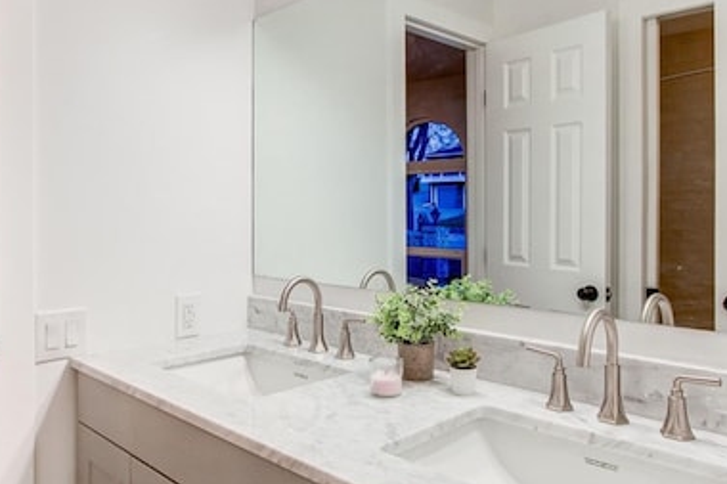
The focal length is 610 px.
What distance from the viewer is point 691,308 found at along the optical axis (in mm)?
1073

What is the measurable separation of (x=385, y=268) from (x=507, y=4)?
69 cm

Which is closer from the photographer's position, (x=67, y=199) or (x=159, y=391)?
(x=159, y=391)

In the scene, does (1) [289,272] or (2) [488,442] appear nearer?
(2) [488,442]

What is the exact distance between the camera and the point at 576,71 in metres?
1.21

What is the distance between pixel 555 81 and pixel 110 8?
1.11m

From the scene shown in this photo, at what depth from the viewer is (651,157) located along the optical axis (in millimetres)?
1125

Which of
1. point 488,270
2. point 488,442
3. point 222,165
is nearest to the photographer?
point 488,442

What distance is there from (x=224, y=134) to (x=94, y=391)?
31.6 inches

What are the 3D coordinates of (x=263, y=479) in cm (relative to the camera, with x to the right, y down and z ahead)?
(-16, 37, 96)

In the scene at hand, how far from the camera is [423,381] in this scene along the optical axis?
131 cm

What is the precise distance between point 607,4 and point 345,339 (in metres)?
0.94

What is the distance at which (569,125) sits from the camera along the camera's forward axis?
1.22m

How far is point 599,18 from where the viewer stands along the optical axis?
1178mm

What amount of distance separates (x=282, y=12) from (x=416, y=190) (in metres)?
0.73

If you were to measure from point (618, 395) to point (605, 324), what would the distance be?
12 cm

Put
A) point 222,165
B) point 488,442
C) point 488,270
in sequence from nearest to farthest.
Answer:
point 488,442
point 488,270
point 222,165

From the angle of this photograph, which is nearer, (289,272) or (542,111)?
(542,111)

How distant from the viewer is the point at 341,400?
1169 mm

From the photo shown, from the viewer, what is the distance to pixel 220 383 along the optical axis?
1.61 metres

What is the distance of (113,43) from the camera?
61.1 inches

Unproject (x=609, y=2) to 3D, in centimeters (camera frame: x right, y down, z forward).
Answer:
(47, -45, 117)

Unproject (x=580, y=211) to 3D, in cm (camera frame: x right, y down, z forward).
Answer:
(42, -6, 121)
